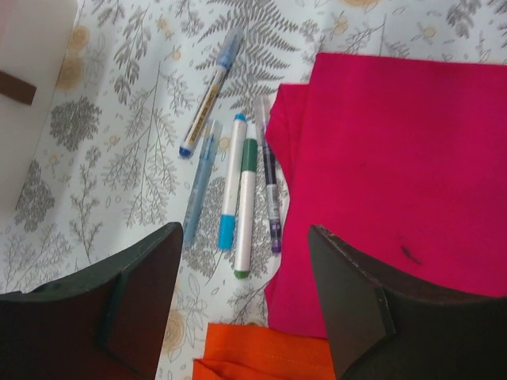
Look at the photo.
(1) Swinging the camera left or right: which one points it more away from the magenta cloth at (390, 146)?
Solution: left
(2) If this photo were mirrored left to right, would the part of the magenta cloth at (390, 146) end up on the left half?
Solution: yes
